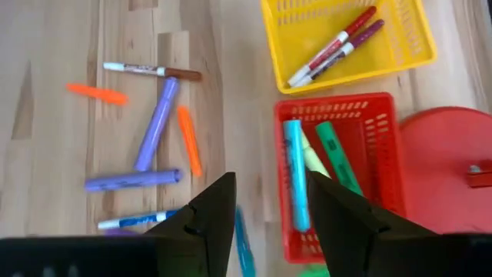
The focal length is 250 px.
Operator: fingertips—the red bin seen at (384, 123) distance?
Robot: It measures 18cm.
